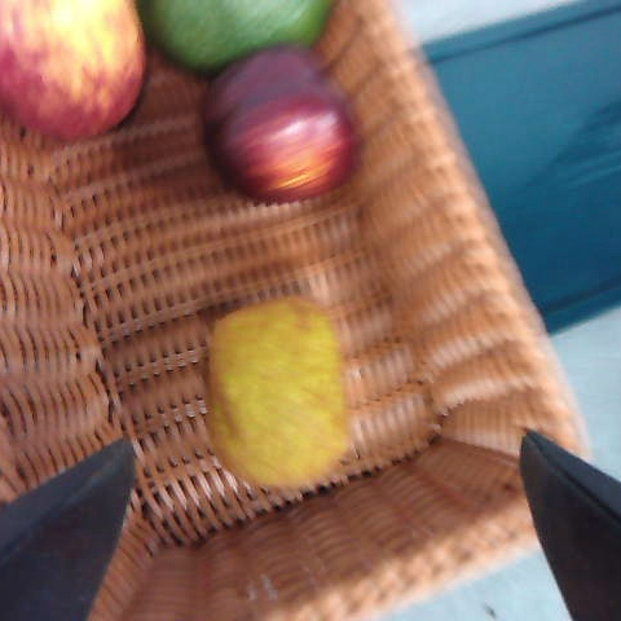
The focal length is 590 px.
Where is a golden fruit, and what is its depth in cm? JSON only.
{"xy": [278, 391], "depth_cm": 20.5}
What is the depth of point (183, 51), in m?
0.253
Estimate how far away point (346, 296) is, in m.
0.270
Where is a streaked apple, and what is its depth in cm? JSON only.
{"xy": [34, 60], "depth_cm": 21.2}
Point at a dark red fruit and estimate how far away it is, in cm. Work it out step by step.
Pixel: (281, 136)
Edge pixels: (242, 61), (313, 196)
Apparent size = sqrt((313 - 242)^2 + (196 - 61)^2) = 153 px
True size: about 5.9 cm
Depth = focal length * true size / apparent size = 590 * 5.9 / 153 = 22.8 cm
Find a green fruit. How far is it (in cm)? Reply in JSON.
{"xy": [230, 25], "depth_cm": 24.0}
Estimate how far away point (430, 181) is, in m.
0.235
